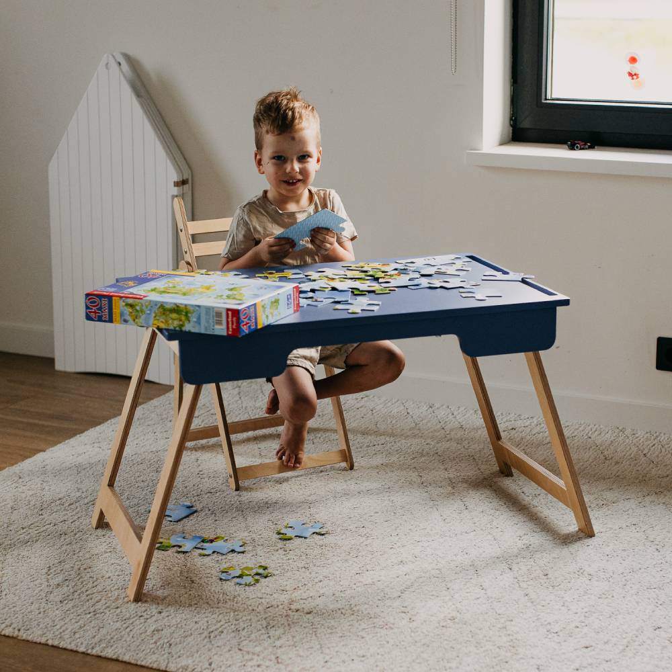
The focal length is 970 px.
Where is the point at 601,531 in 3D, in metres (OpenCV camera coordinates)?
(0.65, 0.48, 2.38)

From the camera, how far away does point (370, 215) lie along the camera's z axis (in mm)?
3291

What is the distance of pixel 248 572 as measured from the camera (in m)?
2.19

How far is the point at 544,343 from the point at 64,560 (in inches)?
48.0

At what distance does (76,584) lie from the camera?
7.06ft

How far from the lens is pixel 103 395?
11.4 feet

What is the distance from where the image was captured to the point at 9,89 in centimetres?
370

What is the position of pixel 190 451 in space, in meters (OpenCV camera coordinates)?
(-0.44, 0.35, 2.91)

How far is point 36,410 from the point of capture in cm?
330

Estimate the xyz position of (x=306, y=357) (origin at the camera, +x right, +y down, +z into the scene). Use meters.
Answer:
(-0.07, 0.05, 2.45)

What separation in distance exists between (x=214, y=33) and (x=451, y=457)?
1.67 metres

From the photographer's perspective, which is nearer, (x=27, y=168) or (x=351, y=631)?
(x=351, y=631)

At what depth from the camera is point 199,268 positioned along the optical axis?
3.58 m

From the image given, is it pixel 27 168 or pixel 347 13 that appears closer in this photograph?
pixel 347 13

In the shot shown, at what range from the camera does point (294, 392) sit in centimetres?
232

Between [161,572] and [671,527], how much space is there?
1.25m

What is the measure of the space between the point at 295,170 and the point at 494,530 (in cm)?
104

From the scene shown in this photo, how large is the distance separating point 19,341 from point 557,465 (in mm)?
2280

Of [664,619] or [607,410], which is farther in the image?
[607,410]

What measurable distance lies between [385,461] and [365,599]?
30.6 inches

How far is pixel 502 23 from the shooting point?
123 inches

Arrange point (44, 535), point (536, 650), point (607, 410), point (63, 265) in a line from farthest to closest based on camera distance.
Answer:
point (63, 265) > point (607, 410) > point (44, 535) > point (536, 650)

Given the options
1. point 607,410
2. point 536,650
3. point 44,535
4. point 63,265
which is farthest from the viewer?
point 63,265
